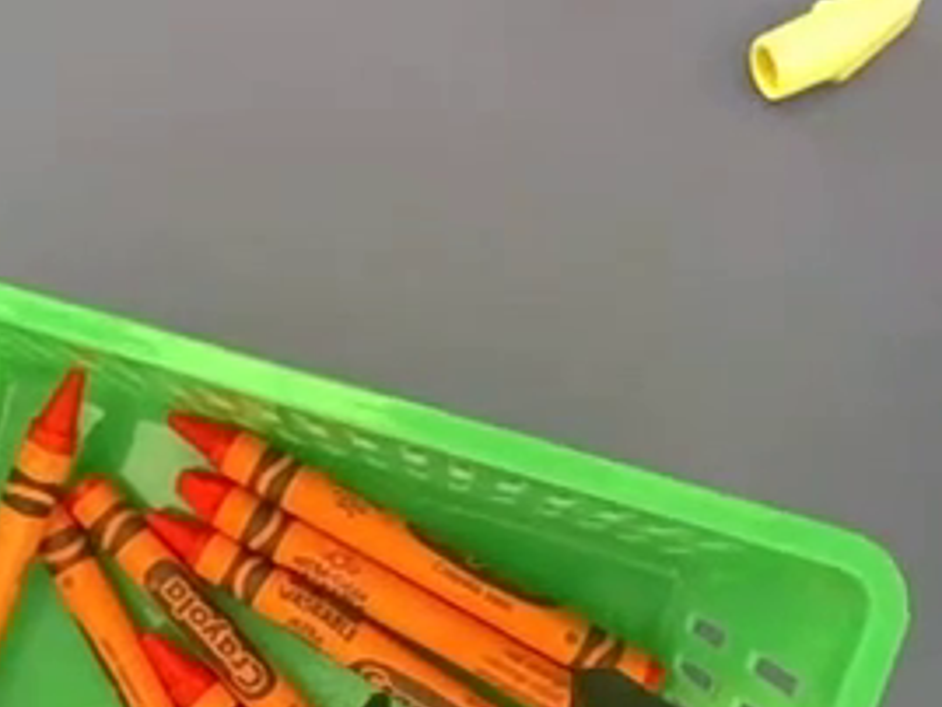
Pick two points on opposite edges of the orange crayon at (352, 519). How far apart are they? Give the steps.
True size ≈ 9.2 cm
Endpoints: (169, 418), (656, 688)
Size in the image = √((656 − 169)² + (688 − 418)²) = 557 px
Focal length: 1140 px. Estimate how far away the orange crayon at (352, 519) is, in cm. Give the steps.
Depth = focal length × true size / size in the image = 1140 × 9.2 / 557 = 18.8 cm
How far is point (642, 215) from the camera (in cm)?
18.9
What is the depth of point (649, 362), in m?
0.19
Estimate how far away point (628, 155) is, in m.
0.19
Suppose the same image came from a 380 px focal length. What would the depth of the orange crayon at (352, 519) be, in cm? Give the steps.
Depth = focal length × true size / size in the image = 380 × 9.2 / 557 = 6.3 cm
